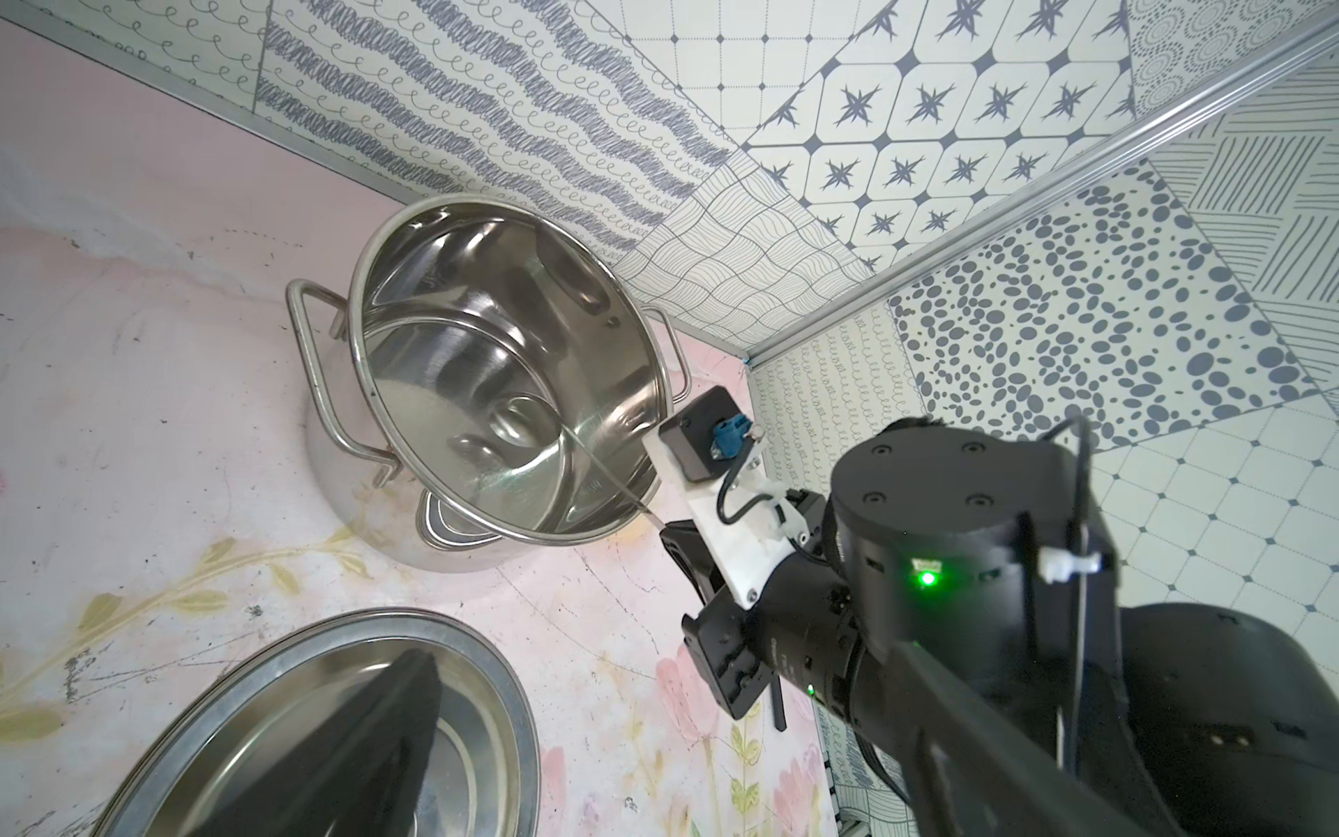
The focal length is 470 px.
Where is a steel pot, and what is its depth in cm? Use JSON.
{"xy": [485, 321], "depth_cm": 50.8}
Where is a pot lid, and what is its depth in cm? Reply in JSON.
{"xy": [281, 695], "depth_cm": 31.1}
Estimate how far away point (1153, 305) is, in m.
0.57
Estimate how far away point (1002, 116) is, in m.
0.57
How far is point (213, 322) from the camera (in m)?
0.36
